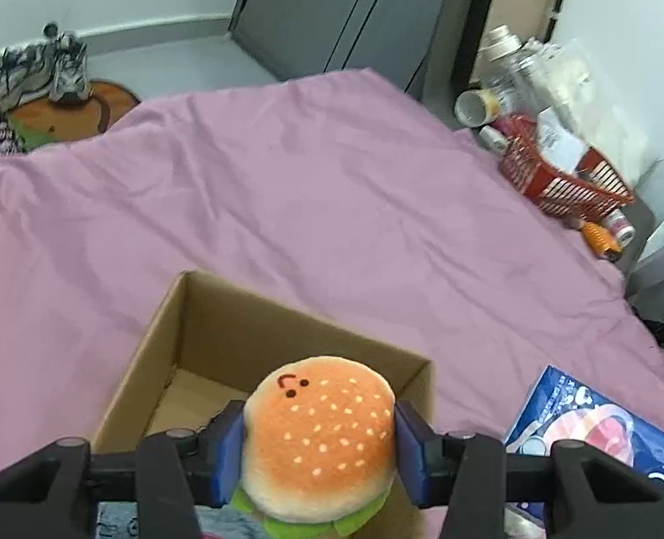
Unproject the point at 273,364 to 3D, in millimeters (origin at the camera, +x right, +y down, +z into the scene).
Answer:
(-36, 58, 303)

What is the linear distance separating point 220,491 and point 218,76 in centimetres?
148.5

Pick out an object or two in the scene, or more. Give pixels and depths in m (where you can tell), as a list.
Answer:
- open cardboard box [168, 349]
- pink bedspread [260, 195]: 0.448 m
- plush hamburger [319, 436]: 0.119 m
- red basket [562, 175]: 0.594 m

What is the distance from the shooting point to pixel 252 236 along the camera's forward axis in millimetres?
413

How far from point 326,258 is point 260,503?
0.32 m

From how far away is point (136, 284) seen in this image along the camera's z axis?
346 millimetres

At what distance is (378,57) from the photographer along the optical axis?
1265 millimetres

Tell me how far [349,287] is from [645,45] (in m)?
0.87

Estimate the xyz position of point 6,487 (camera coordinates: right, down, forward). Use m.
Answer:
(-0.058, 0.038, 0.069)

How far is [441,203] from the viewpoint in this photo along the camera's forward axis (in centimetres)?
53.4

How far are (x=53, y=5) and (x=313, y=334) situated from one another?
1.29m

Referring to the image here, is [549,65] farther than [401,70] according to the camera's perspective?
No

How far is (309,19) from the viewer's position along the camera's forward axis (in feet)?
4.45

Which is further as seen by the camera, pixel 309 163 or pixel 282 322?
pixel 309 163

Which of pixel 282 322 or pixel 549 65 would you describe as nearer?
pixel 282 322

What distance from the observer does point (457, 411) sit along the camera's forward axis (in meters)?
0.35

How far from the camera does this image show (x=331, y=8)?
1294 millimetres

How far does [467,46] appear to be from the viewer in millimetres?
730
